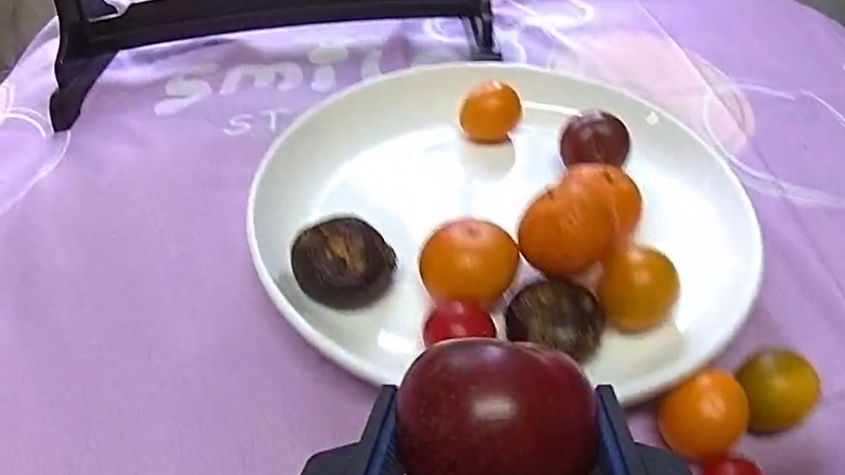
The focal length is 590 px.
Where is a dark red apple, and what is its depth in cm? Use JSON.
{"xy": [498, 438], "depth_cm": 9.2}
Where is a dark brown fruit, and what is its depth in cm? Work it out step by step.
Pixel: (343, 262)
Edge pixels: (295, 280), (392, 248)
Apparent span = √((392 - 295)² + (280 - 248)²) = 102 px
Physical span ≈ 4.5 cm
Distance = focal length · physical span / apparent span = 590 · 4.5 / 102 = 26.0 cm
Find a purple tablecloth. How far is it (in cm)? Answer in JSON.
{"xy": [27, 395], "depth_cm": 20.6}
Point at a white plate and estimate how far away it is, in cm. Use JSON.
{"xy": [312, 167], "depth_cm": 30.7}
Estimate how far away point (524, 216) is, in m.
0.25
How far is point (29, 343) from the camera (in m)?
0.22
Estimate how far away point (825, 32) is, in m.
0.53
